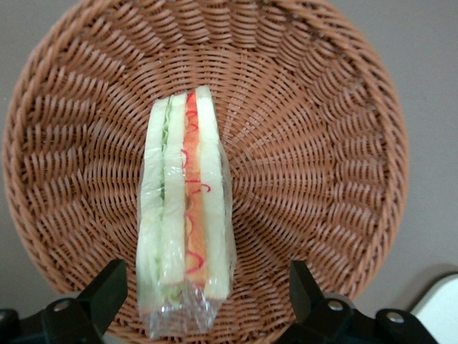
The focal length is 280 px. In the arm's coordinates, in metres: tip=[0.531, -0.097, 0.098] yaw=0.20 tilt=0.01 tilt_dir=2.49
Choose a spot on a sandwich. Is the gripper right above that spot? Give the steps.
Sandwich: at (186, 215)
Where the gripper would land: (210, 264)
Offset right in the image ≈ -0.012 m
Offset up in the image ≈ 0.032 m
Image right, in the arm's axes = (cos(yaw), sin(yaw)) = (cos(0.20), sin(0.20)) = (0.980, 0.199)
Image up, in the arm's axes = (-sin(yaw), cos(yaw)) = (-0.199, 0.980)
Move = offset right × image right + offset up × image up = -0.012 × (0.980, 0.199) + 0.032 × (-0.199, 0.980) = (-0.018, 0.029) m
Goal = tip + move = (0.531, -0.097) + (-0.018, 0.029) = (0.513, -0.068) m
Distance to move = √((-0.018)² + 0.029²) = 0.034 m
Lined up (within 0.02 m)? 0.034 ≥ 0.02, so no
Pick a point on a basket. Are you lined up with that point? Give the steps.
Basket: at (315, 129)
Where the gripper would land: (210, 264)
Offset right in the image ≈ 0.086 m
Offset up in the image ≈ 0.077 m
Image right, in the arm's axes = (cos(yaw), sin(yaw)) = (cos(0.20), sin(0.20)) = (0.980, 0.199)
Image up, in the arm's axes = (-sin(yaw), cos(yaw)) = (-0.199, 0.980)
Move = offset right × image right + offset up × image up = 0.086 × (0.980, 0.199) + 0.077 × (-0.199, 0.980) = (0.069, 0.093) m
Goal = tip + move = (0.531, -0.097) + (0.069, 0.093) = (0.600, -0.004) m
Distance to move = √(0.069² + 0.093²) = 0.116 m
Lined up (within 0.02 m)? 0.116 ≥ 0.02, so no
